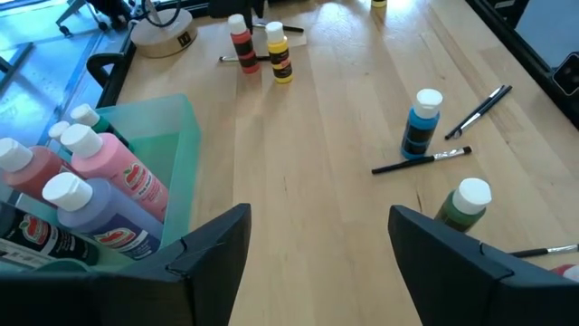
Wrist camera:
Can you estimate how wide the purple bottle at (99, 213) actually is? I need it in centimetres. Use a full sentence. The estimated width of the purple bottle at (99, 213) is 5.0cm.
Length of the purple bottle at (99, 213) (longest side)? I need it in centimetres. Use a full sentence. A ruler laid along the purple bottle at (99, 213) would read about 12.3cm.
